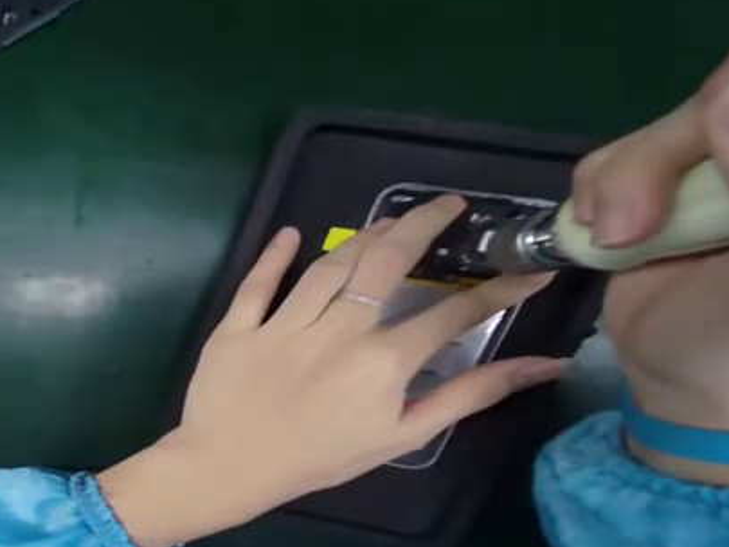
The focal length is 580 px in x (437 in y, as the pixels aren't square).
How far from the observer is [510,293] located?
1.054ft

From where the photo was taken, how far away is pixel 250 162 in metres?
0.32

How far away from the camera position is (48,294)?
0.928 feet

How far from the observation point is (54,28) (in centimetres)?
30.0

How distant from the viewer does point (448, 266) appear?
328 millimetres

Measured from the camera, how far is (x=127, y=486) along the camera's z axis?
0.769 ft

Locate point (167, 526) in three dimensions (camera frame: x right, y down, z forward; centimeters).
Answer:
(-6.3, 13.4, 22.6)

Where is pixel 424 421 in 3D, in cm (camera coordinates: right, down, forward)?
(2.8, 7.8, 27.9)

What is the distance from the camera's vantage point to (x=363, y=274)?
11.09 inches

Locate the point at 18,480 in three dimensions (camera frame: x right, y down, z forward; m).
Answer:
(-0.140, 0.120, 0.232)

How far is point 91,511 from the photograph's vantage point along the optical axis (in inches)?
8.82

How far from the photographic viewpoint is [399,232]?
290 millimetres

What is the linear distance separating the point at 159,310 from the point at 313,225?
82 millimetres
